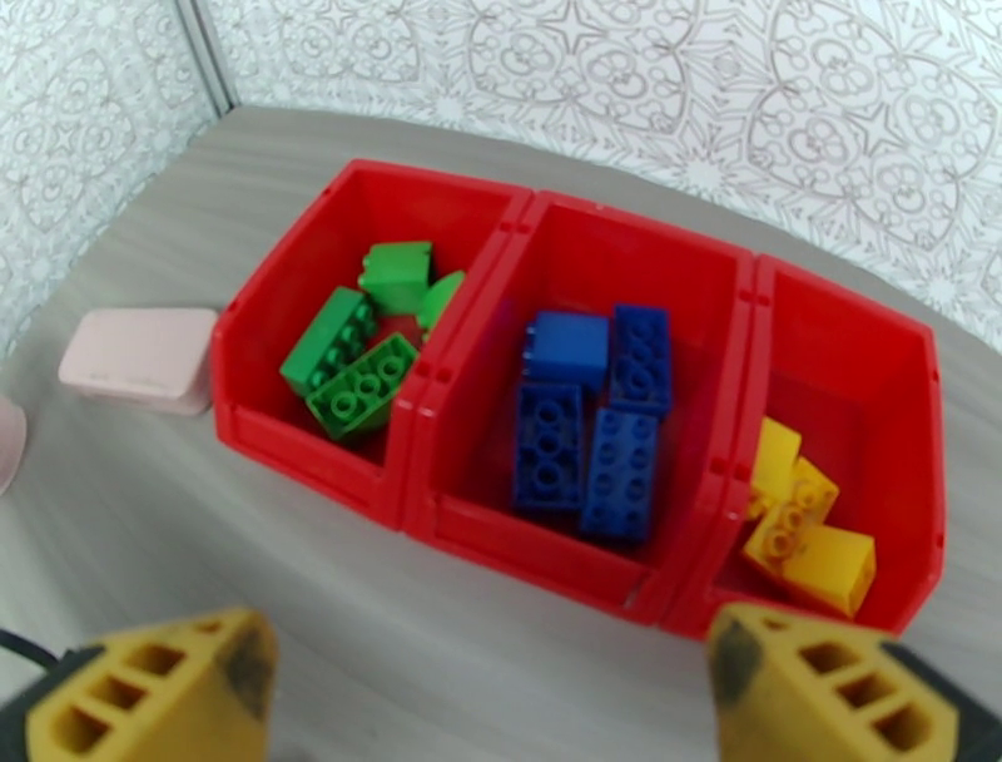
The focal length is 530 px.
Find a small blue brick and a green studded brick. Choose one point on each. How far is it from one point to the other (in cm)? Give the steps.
Small blue brick: pixel (551, 411), depth ~ 26.1 cm
Green studded brick: pixel (398, 268), depth ~ 30.1 cm
Difference in the image plane ~ 11.7 cm
Depth difference = 30.1 - 26.1 = 4.0 cm
Total distance = sqrt(difference in the image plane**2 + depth difference**2) = sqrt(11.7**2 + 4.0**2) = 12.4 cm
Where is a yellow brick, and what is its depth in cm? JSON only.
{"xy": [829, 567], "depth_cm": 18.8}
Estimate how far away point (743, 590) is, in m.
0.224
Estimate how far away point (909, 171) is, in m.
0.263
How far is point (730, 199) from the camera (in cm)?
38.6
